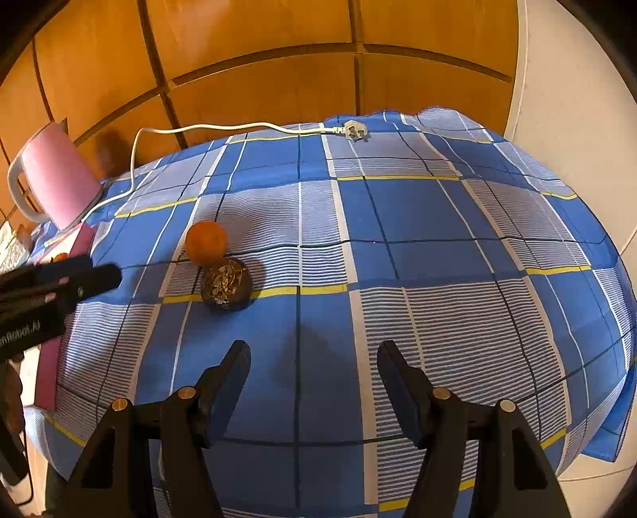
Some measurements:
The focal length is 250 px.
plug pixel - (x=354, y=130)
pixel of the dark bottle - Not in the image
